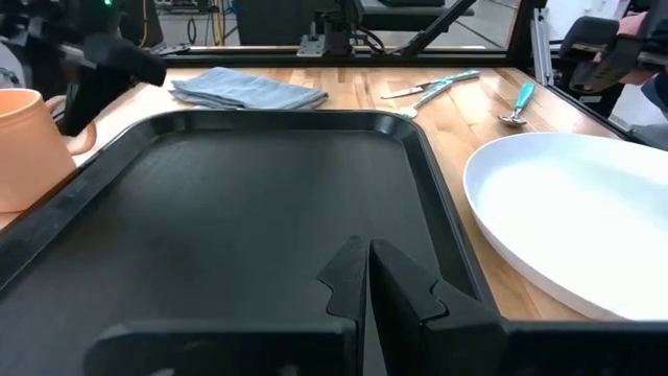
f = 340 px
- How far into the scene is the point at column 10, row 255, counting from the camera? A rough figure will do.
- 0.24 meters
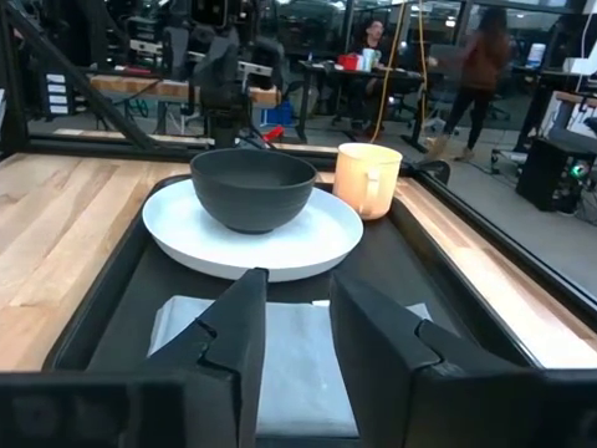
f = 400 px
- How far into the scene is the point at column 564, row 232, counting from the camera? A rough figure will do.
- 3.01 meters
